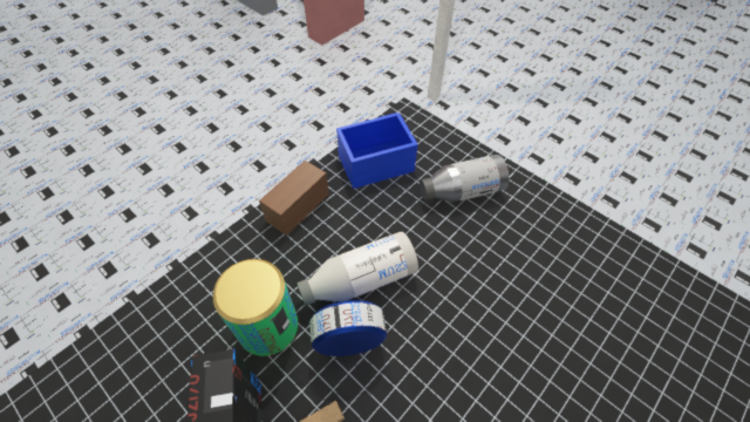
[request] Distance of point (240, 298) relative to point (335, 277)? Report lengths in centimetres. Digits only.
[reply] 11.9
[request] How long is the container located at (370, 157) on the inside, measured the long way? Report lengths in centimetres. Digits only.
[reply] 9.2
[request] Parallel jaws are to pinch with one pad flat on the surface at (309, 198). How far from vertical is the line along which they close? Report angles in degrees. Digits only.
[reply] 90
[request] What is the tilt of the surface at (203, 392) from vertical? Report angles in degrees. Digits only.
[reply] 90
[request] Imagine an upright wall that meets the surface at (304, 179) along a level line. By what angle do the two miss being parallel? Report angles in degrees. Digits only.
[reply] 90
